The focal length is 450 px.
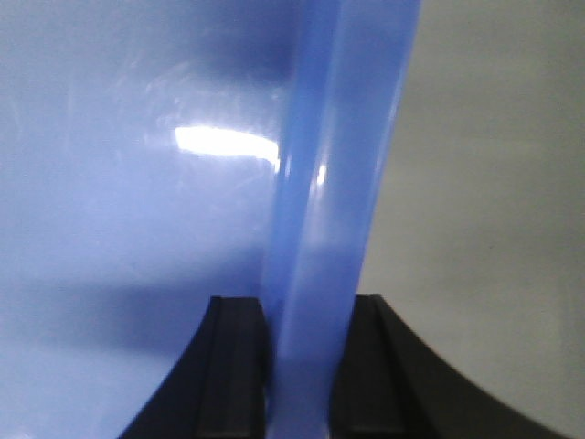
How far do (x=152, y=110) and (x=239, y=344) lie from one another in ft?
0.248

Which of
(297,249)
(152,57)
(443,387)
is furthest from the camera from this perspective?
(152,57)

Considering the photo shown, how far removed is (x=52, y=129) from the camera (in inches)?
5.09

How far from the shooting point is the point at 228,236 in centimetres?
13.9

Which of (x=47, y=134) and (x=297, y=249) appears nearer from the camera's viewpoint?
(x=297, y=249)

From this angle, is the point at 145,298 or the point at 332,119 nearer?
the point at 332,119

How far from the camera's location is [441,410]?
6.4cm

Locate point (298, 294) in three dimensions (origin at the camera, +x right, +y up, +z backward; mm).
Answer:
(1, -18, -89)

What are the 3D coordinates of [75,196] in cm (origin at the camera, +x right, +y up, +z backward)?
(-6.4, 0.2, -13.4)

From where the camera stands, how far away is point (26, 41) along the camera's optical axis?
0.408 ft

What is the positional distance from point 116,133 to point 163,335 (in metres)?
0.064

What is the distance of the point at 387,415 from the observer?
72 millimetres

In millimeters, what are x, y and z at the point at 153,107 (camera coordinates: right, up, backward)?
(-40, 28, -129)

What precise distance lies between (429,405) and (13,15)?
0.453ft

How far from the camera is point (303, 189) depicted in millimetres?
109

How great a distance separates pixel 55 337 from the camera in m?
0.142

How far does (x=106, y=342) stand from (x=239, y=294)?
4.5 cm

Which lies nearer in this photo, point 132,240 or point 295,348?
point 295,348

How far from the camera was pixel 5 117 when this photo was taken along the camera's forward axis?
0.129 meters

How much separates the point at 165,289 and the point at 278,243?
4.2 centimetres

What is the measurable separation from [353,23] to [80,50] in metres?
0.082

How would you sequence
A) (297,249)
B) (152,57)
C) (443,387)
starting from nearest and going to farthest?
(443,387), (297,249), (152,57)

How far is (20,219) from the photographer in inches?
5.28
